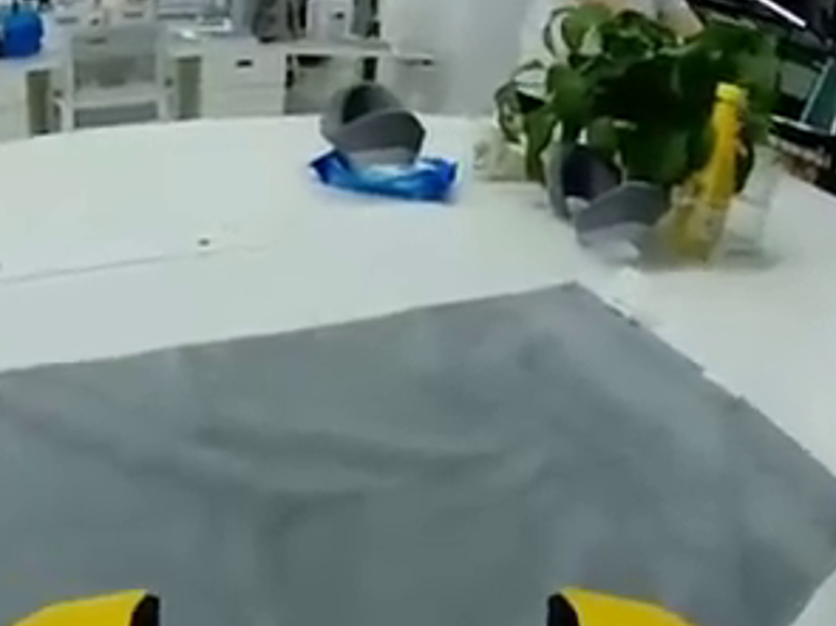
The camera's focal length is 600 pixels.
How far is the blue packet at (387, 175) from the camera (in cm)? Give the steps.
Actual size: about 17.1 cm
Edges: (315, 171), (453, 180)
Size in the image = sqrt((453 - 315)^2 + (180 - 171)^2) = 138 px
Distance from the camera = focal length * actual size / size in the image = 600 * 17.1 / 138 = 74.3 cm
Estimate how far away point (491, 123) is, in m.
0.784
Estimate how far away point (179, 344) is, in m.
0.385
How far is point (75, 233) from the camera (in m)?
0.533
